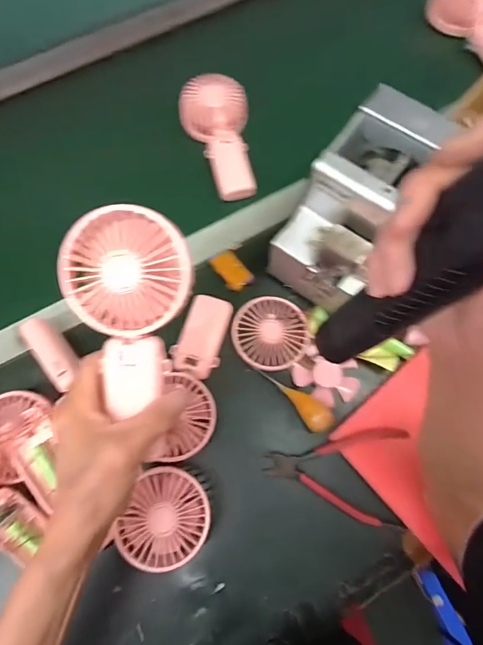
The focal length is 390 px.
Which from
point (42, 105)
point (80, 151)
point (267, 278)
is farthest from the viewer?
point (80, 151)

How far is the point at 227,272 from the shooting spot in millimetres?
478

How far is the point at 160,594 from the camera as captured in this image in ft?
1.25

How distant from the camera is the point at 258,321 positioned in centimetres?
45.9

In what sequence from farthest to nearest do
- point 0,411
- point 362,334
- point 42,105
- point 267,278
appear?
point 42,105 → point 267,278 → point 0,411 → point 362,334

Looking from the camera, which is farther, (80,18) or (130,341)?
(80,18)

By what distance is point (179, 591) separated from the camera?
38.1 cm

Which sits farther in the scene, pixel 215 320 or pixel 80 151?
pixel 80 151

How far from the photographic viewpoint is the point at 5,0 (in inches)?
33.17

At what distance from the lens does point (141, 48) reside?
0.69 metres

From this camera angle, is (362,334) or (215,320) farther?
(215,320)

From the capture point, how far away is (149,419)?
0.902 ft

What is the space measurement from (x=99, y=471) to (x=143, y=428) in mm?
39

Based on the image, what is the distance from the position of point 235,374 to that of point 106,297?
251 mm

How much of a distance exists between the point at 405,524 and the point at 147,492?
0.862 ft

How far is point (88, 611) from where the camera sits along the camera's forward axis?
0.38 metres

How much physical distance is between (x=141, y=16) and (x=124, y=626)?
2.730 ft

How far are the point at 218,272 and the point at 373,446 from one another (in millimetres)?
262

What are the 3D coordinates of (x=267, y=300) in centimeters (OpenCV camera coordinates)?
(3.0, -2.6, 47.1)

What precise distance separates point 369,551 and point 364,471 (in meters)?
0.07

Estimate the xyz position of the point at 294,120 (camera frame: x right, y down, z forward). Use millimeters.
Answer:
(89, -344, 666)

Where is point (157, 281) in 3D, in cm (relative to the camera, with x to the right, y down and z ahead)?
(-5.8, -2.8, 26.5)

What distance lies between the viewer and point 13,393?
1.290 ft
